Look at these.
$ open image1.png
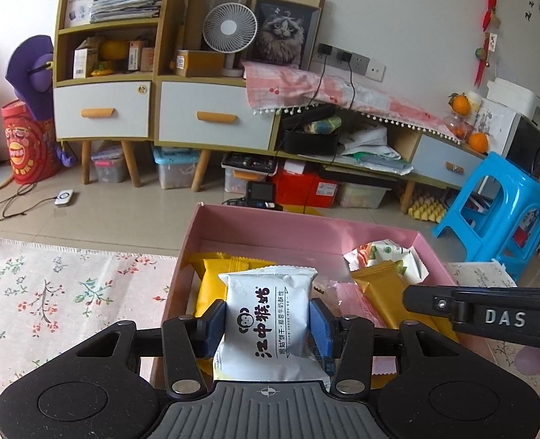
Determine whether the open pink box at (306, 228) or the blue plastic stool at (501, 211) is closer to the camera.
the open pink box
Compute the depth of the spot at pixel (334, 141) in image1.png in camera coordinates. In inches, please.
around 35.2 inches
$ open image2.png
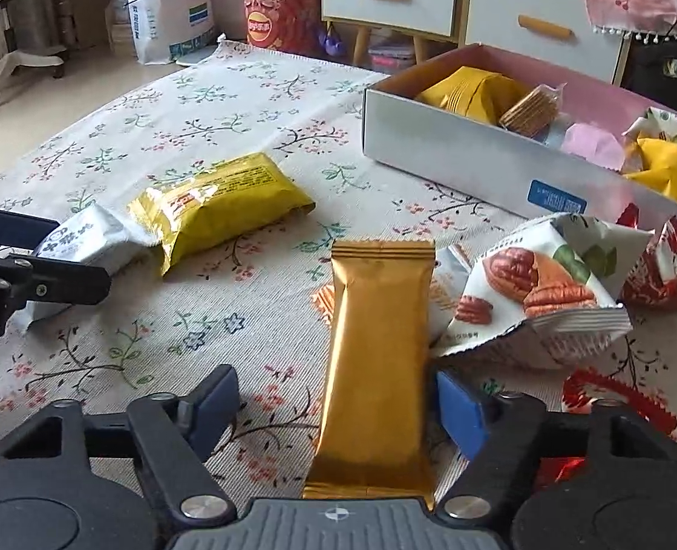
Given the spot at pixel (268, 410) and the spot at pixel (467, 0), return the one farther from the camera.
the spot at pixel (467, 0)
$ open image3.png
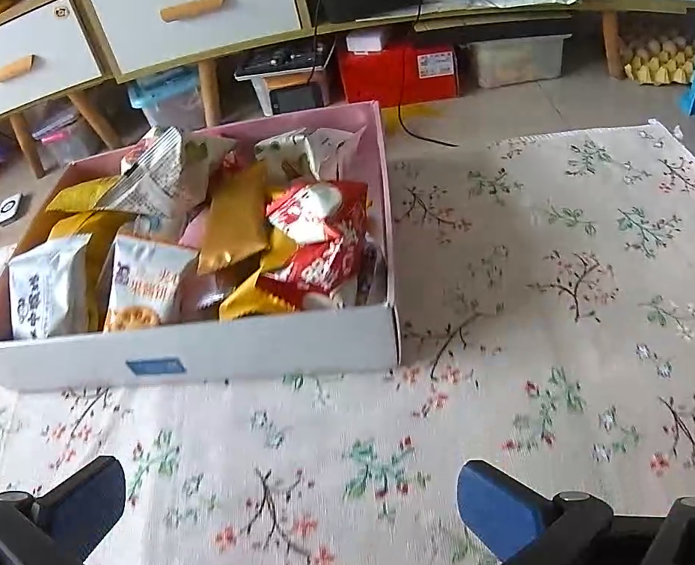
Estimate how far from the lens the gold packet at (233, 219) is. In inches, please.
around 11.9 inches
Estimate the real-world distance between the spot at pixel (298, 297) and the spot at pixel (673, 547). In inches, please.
around 8.0 inches
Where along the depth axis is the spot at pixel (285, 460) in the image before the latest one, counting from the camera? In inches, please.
around 5.6 inches
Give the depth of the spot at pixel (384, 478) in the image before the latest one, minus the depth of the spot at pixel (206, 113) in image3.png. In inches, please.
-38.1 inches
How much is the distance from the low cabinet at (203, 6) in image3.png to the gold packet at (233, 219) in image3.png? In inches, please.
around 30.4 inches
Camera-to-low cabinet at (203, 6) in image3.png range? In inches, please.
around 35.0 inches
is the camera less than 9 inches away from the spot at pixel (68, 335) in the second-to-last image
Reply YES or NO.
YES
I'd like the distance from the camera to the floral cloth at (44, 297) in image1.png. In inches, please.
around 7.1 inches
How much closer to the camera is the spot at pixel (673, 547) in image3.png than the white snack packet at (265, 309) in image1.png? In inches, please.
2.9 inches
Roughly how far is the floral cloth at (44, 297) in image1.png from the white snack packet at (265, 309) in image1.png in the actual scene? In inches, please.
around 8.0 inches
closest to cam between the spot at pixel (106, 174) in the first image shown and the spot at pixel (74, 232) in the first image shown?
the spot at pixel (74, 232) in the first image shown
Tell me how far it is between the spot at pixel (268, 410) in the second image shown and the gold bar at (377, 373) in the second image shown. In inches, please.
around 1.7 inches
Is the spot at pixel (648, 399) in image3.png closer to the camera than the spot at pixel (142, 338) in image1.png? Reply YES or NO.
NO
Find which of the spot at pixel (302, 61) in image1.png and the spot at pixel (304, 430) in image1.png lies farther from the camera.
the spot at pixel (302, 61) in image1.png
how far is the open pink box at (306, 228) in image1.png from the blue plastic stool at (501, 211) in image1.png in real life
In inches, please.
around 35.1 inches
